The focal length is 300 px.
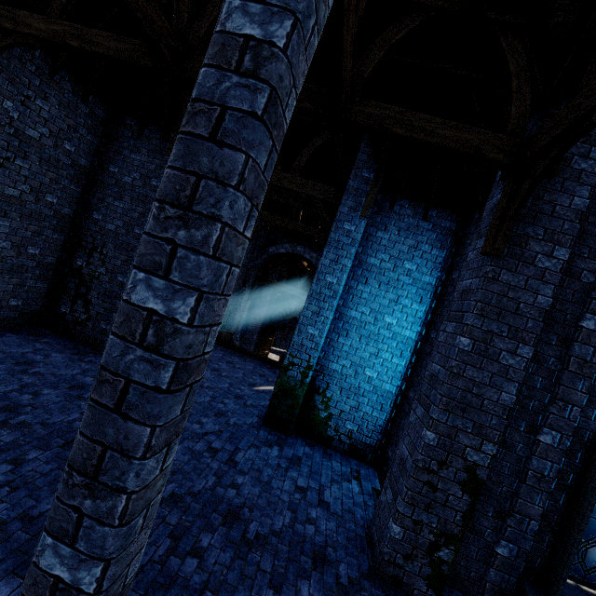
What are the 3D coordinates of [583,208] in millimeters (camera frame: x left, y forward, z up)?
(-4213, 4398, 1326)

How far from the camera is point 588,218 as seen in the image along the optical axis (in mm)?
4840

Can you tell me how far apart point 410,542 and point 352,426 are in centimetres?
358

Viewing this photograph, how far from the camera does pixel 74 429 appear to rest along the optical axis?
5.49 m

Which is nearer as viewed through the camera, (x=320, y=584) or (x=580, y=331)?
(x=320, y=584)

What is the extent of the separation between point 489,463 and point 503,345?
178 cm

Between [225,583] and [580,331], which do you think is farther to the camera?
[580,331]

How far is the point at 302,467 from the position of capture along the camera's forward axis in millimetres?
6859

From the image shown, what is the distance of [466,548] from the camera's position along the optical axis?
16.2 feet

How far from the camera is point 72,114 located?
820 cm

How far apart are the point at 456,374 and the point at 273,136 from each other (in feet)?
14.2

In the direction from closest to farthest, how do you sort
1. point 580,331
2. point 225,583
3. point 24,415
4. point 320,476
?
point 225,583, point 580,331, point 24,415, point 320,476

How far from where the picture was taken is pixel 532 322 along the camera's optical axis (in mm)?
4445

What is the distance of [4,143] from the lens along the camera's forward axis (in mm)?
7000

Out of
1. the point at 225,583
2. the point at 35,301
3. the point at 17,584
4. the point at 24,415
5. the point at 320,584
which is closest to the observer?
the point at 17,584

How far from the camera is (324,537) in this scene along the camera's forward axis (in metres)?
5.05

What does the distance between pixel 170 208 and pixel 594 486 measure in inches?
267

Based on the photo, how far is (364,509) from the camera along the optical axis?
6211 mm

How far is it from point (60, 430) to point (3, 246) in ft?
18.2

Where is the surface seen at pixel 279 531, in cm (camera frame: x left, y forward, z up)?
(30, 485, -380)

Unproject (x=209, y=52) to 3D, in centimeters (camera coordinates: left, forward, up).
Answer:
(50, 171, 140)

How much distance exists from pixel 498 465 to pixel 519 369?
175 centimetres

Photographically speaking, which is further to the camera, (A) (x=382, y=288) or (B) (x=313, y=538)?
(A) (x=382, y=288)
